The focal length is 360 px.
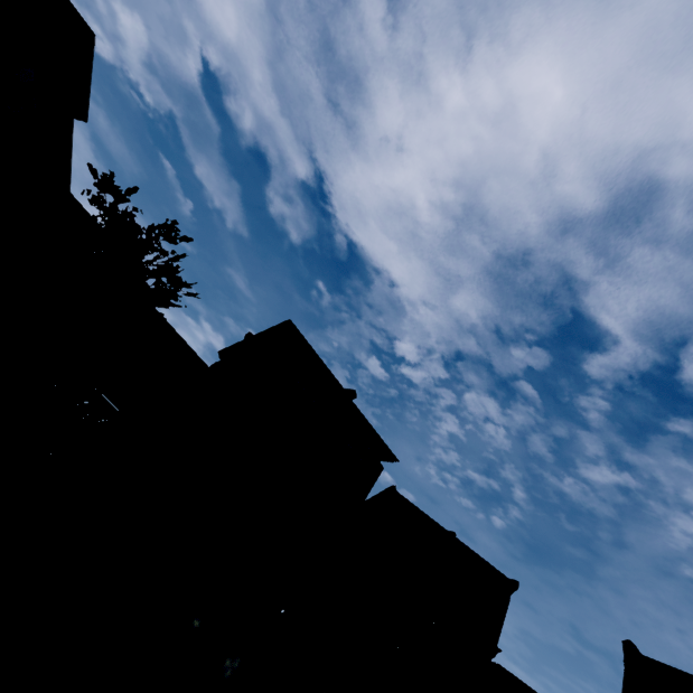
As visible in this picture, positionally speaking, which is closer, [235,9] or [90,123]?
[90,123]

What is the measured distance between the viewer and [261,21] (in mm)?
80199

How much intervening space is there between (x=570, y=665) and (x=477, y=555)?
88.8 metres

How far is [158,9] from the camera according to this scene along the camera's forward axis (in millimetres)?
73145

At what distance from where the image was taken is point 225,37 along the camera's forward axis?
259 ft

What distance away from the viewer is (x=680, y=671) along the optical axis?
807 inches

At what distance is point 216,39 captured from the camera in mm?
78407

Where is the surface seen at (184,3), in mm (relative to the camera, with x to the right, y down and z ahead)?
(-33457, -70537, 74662)

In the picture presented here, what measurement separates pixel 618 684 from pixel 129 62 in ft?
545

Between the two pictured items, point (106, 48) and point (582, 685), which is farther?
point (582, 685)

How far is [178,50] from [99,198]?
9334 cm

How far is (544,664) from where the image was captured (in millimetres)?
79210

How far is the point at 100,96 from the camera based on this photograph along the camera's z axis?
7228 cm

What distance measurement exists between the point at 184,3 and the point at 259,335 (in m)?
91.1

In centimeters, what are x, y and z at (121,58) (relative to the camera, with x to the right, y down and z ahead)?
(-4527, -5776, 7255)

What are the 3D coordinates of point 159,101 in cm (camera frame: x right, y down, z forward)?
(-4001, -5234, 7716)

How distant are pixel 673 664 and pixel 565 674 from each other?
22.4 m

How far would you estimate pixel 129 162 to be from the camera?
76909 millimetres

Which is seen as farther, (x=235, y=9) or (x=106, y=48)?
(x=235, y=9)

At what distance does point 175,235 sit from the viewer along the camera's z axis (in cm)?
1054

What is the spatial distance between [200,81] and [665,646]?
161 m
